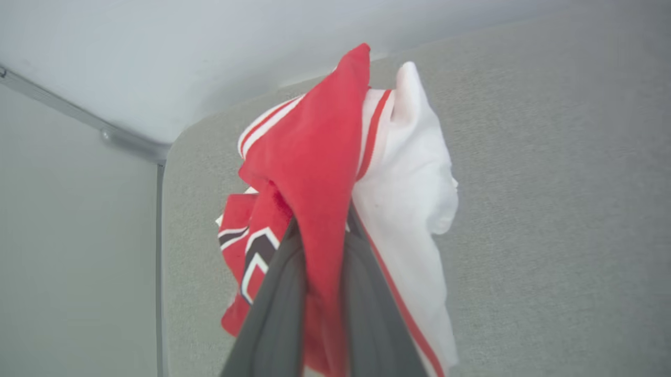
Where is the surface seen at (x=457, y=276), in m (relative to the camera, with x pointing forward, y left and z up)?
(0.264, -0.126, -0.100)

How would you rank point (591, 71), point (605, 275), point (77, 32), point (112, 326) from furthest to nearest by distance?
point (112, 326) → point (77, 32) → point (591, 71) → point (605, 275)

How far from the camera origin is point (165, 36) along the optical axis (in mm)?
446

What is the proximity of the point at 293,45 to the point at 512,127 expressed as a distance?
0.420 meters

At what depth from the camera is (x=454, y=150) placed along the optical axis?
0.307 m

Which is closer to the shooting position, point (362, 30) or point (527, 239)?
point (527, 239)

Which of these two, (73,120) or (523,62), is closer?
(523,62)

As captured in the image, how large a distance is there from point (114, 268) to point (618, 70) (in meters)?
0.944

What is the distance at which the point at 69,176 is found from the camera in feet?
1.620

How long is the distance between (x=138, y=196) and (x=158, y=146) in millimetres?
166

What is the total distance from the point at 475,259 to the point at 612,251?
0.139 meters

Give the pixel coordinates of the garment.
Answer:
(315, 157)

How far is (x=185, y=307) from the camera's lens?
0.311m

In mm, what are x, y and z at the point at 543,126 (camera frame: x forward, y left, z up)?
(300, -248, 64)

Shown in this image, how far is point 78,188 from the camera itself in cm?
50.5

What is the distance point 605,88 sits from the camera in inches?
12.00

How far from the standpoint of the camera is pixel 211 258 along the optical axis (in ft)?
1.050

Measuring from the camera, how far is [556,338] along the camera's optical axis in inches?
9.29
